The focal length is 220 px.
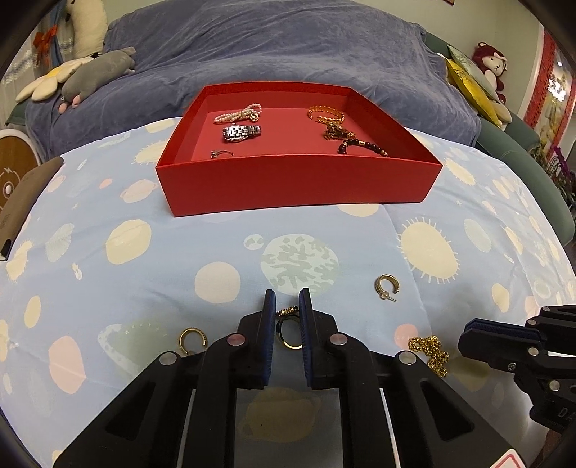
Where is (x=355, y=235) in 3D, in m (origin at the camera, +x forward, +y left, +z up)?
(0.169, -0.052, 0.005)

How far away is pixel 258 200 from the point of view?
0.17 meters

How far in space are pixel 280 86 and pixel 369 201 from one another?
0.24m

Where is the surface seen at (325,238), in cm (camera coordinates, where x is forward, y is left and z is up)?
(16.5, -2.7, 0.3)

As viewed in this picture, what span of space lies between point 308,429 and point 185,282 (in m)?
0.12

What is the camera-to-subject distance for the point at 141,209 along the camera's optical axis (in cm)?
16.7

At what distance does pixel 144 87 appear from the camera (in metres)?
0.51

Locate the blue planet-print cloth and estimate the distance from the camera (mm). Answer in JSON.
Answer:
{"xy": [108, 270], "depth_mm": 127}

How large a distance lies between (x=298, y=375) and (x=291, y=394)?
0.038 ft

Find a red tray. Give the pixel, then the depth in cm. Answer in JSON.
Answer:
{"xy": [299, 187], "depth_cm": 16.5}

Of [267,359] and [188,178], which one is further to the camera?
[188,178]

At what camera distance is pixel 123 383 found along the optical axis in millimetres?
84

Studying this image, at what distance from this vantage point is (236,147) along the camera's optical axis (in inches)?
9.22

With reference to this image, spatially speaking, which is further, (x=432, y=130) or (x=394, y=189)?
(x=432, y=130)

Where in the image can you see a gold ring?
[288,331]

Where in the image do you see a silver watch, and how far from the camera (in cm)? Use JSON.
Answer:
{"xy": [240, 132], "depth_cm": 23.8}

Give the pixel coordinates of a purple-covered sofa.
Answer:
(270, 47)

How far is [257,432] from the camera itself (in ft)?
0.27

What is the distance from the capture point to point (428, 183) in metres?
0.18

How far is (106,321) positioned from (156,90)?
781mm

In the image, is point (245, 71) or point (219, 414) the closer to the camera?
point (219, 414)

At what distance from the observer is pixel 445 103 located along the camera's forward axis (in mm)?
708
